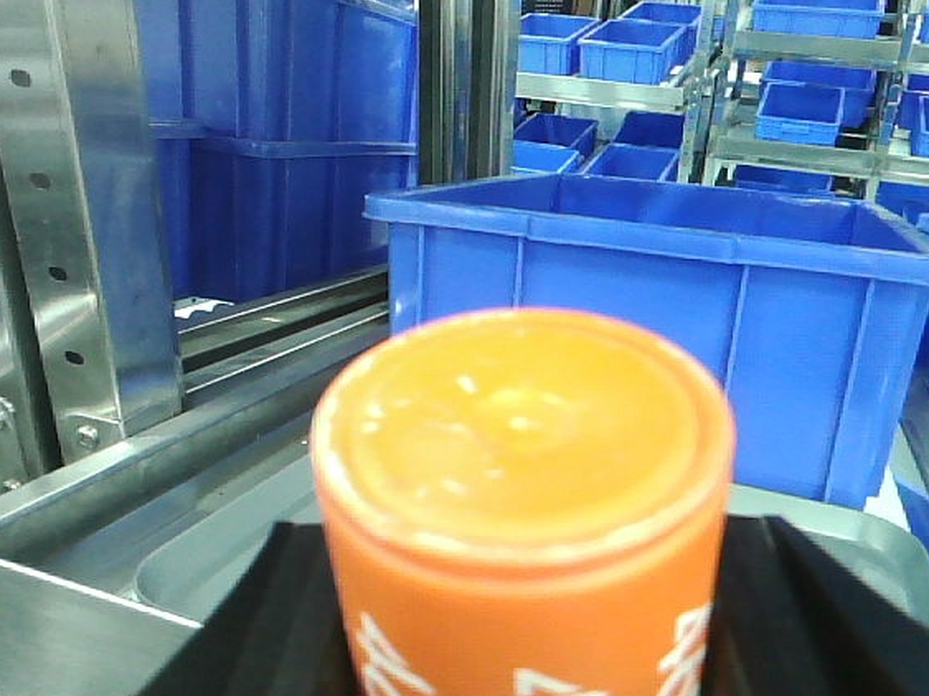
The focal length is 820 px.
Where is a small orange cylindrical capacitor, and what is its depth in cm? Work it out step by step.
Position in the image: (522, 479)
Opposite edges: (327, 540), (721, 540)
Apparent size = 721 - 327 = 394 px
Physical size ~ 4.1 cm
Distance = focal length * physical size / apparent size = 820 * 4.1 / 394 = 8.5 cm
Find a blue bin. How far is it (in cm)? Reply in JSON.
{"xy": [657, 304], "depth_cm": 50.2}
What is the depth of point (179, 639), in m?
0.327
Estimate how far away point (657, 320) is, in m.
0.506
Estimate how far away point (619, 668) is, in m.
0.080
